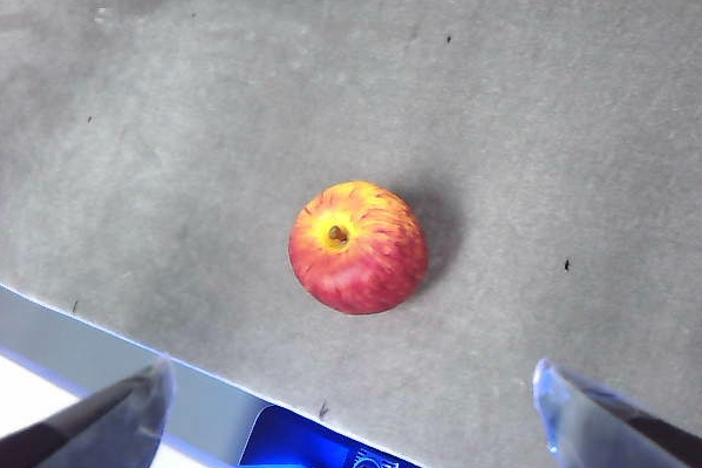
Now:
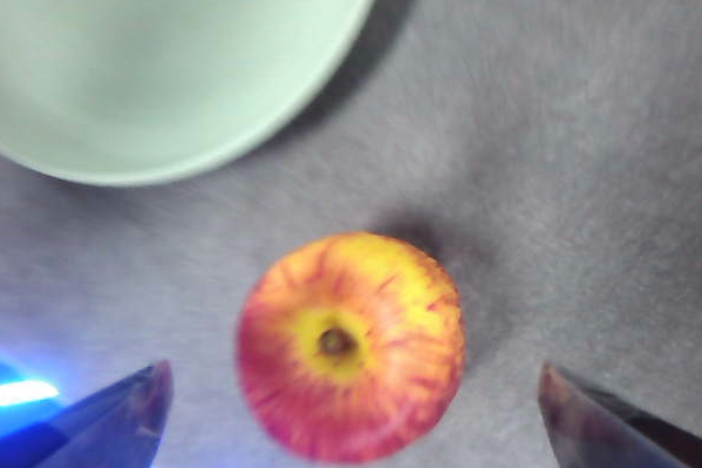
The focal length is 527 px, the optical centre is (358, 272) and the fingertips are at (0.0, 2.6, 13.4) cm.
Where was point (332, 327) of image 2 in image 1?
[334, 226]
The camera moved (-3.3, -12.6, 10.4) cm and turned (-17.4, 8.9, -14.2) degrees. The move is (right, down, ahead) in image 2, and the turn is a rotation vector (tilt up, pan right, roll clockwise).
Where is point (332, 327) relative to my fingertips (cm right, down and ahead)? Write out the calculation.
In image 1: (334, 226)
Lens distortion: small
Without the rotation = (334, 226) rotated by (17.4, -8.9, 14.2) degrees = (280, 38)
Disparity in y = 38 − 327 = -289 px
Pixels from centre = 38 − 272 = -234 px
Depth = (focal length × move down − pixels from centre × move ahead) ÷ disparity = (527 × (-12.6) − (-234) × 10.4) ÷ (-289) = (-6640.2 − (-2433.6)) ÷ (-289) = -4206.6 ÷ (-289) = 14.6 cm
Right of the camera = (x − centre x) × depth ÷ focal length = (332 − 358) × 14.6 ÷ 527 = -0.7 cm
Down from the camera = (y − centre y) × depth ÷ focal length = (327 − 272) × 14.6 ÷ 527 = 1.5 cm
From the fingertips = (right, down, depth) − fingertips = (-0.7, 1.5, 14.6) − (0.0, 2.6, 13.4) = (-0.7, -1.1, 1.2) cm
Between the fingers? no
